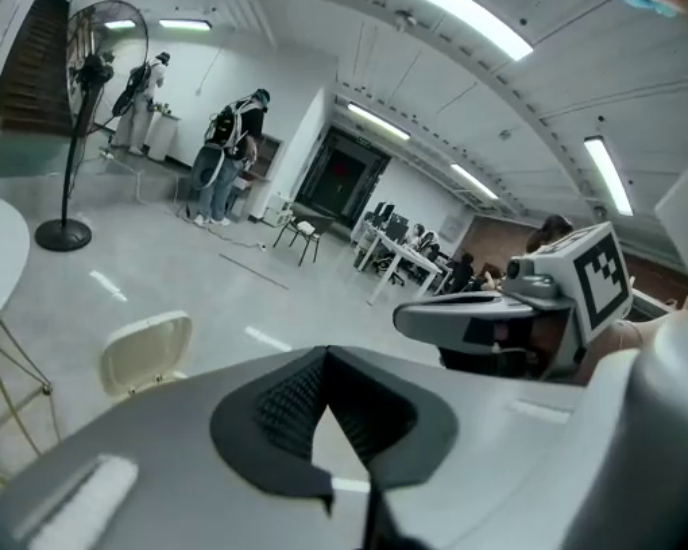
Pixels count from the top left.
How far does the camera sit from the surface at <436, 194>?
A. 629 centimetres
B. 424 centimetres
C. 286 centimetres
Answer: B. 424 centimetres
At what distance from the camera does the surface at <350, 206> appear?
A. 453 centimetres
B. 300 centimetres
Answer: A. 453 centimetres
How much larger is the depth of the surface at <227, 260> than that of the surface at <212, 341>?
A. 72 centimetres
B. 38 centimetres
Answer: A. 72 centimetres
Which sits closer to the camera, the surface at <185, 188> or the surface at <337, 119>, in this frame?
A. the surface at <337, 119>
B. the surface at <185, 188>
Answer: B. the surface at <185, 188>
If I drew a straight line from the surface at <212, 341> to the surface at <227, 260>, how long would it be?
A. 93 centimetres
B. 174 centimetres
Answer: A. 93 centimetres
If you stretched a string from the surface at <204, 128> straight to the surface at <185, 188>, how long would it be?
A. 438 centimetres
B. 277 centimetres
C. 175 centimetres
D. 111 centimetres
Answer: D. 111 centimetres
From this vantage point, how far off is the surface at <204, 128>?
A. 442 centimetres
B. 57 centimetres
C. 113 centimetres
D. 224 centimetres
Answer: D. 224 centimetres
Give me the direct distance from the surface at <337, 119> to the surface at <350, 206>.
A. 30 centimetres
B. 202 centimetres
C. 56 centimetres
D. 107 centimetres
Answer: B. 202 centimetres
